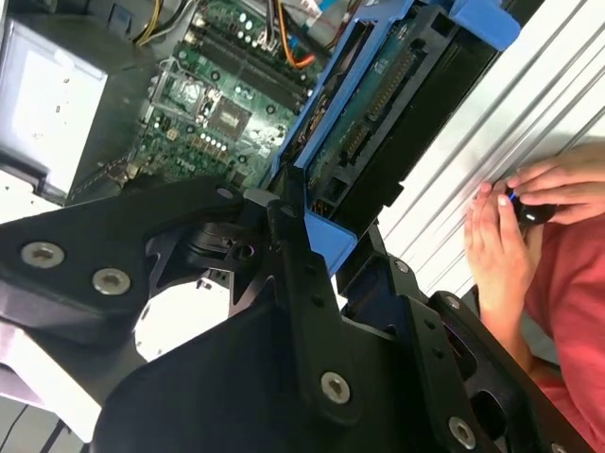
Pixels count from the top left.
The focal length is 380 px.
Prompt: Based on this photo, what's the distance between the spot at pixel <40, 157> and the spot at pixel <33, 133> (cm)? Number only.
Response: 2.2

Prompt: how about the spot at pixel <33, 133>, is it farther than 20 cm from the camera
Response: yes

Prompt: How far do you reckon the spot at pixel <453, 408> is from the spot at pixel <287, 229> (cm)? Number only.
Response: 5.8

Prompt: I want to know how far the spot at pixel <43, 240> is from the camera. (in cm) Number only.
Response: 6.8

